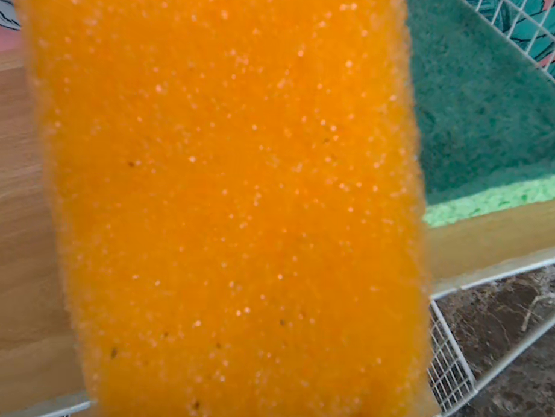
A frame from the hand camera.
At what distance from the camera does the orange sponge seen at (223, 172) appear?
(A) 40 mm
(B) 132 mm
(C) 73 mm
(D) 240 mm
(C)
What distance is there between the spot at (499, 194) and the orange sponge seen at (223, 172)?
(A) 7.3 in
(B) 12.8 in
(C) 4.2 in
(C)
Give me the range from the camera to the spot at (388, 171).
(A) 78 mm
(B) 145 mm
(A)
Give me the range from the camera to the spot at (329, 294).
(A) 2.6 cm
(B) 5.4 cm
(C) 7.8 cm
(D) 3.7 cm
(C)
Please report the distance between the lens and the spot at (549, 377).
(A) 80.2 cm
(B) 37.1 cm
(B)
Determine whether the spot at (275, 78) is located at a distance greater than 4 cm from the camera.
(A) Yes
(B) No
(A)
